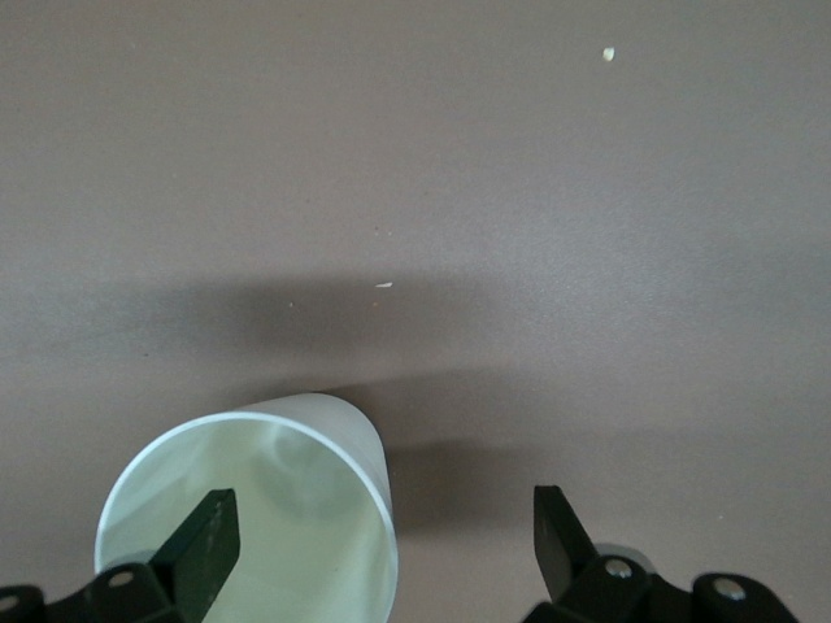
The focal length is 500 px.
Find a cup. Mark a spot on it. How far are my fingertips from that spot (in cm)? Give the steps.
Where the fingertips would meet: at (385, 496), depth ≈ 16.4 cm
Cup: at (301, 461), depth ≈ 20.5 cm
Ahead = object depth - fingertip depth = 20.5 - 16.4 = 4.1 cm
Right of the fingertips ≈ -3.7 cm
Down from the fingertips ≈ 0.1 cm
Distance = sqrt(ahead^2 + right^2 + down^2) = sqrt(4.1^2 + (-3.7)^2 + 0.1^2) = 5.5 cm
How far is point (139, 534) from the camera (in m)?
0.14
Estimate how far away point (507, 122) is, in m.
0.20
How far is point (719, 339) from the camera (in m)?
0.20
